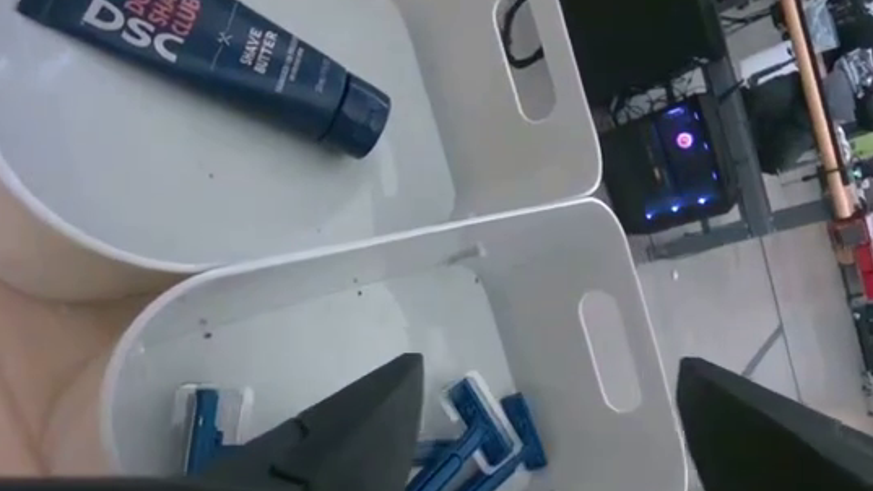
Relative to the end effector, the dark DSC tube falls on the left.
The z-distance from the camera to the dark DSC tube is 16.4 centimetres.
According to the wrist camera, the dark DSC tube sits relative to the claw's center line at 7.3 centimetres up.
